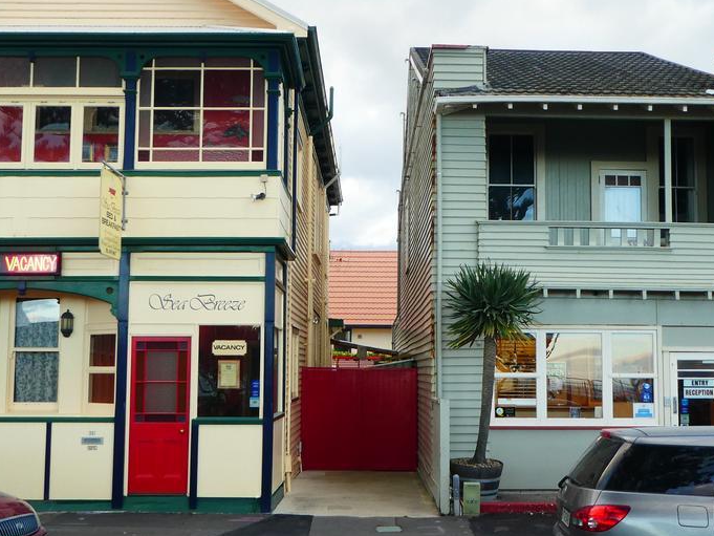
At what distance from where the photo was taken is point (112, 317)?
12405 millimetres

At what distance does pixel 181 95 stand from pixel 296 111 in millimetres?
2209

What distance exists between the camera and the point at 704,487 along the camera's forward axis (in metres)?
6.69

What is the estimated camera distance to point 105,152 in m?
12.5

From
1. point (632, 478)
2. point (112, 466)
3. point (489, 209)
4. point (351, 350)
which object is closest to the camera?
point (632, 478)

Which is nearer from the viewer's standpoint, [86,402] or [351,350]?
[86,402]

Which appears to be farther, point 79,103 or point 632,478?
point 79,103

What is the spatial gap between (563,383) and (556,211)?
312 centimetres

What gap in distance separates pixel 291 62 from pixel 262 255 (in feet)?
10.2

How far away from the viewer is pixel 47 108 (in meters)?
12.7

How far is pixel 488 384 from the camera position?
11.6 metres

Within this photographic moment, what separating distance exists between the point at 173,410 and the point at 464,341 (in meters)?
4.34

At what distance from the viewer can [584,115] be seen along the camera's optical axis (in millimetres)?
13141

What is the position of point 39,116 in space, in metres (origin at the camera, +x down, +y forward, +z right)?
(-2.27, 12.69, -4.79)

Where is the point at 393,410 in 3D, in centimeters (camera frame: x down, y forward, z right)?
(289, 1653, 75)

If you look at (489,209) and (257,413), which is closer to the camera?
(257,413)

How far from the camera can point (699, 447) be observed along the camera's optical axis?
6.85m

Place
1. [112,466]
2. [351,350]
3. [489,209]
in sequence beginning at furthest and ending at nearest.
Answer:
[351,350]
[489,209]
[112,466]

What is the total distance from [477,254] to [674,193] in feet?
13.6

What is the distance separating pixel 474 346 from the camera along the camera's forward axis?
42.1ft

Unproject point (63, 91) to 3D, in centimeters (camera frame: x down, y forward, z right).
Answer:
(-264, 1264, -440)

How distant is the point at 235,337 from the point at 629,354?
20.1 ft

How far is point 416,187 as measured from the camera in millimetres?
17792
